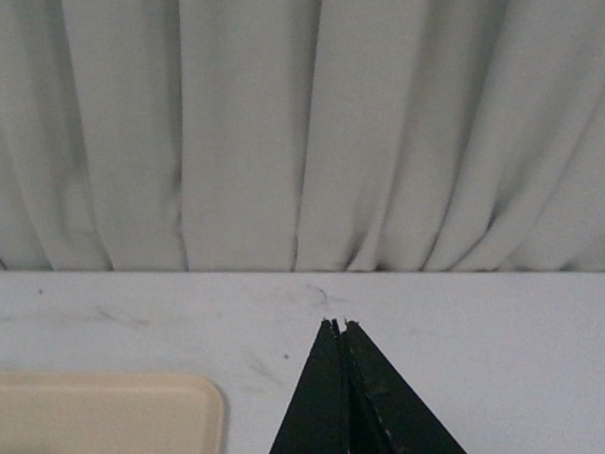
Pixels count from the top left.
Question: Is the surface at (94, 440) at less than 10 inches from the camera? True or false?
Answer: False.

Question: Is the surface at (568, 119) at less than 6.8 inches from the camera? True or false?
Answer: False.

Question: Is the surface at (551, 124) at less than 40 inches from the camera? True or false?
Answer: True.

